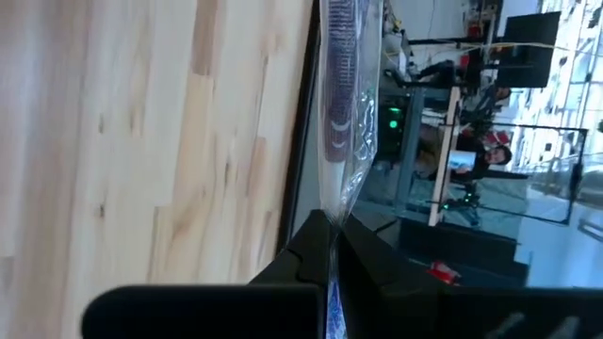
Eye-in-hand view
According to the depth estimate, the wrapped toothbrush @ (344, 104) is 0.3 feet from the camera.
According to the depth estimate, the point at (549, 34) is 8.7 feet from the camera.
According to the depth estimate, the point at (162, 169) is 1.1 feet from the camera.
